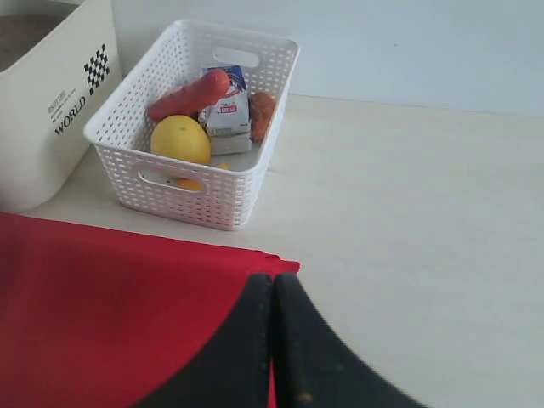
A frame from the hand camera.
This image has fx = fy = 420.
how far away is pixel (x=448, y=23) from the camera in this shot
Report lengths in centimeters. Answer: That's 45.9 centimeters.
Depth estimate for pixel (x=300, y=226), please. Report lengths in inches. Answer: The camera is 15.6 inches from pixel (x=300, y=226).
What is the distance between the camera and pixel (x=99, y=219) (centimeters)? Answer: Approximately 38.7 centimeters.
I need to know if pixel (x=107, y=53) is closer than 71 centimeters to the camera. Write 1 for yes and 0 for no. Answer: 1
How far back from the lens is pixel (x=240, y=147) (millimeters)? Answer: Looks like 443 millimeters.
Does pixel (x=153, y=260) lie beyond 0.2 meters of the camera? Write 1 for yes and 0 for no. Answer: 1
